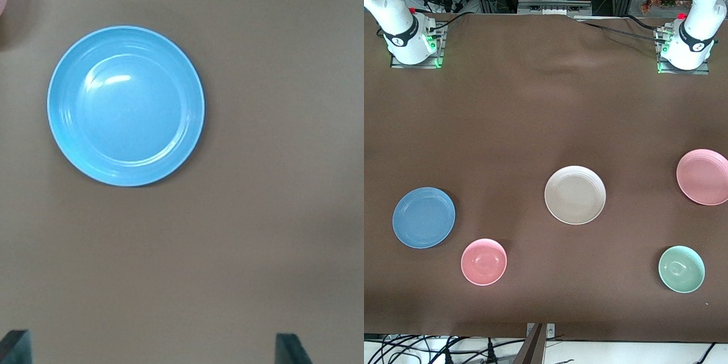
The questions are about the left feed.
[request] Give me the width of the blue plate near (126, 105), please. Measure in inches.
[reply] About 7.9 in, judging by the image.
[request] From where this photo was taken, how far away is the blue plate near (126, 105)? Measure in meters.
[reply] The blue plate near (126, 105) sits about 0.539 m away.
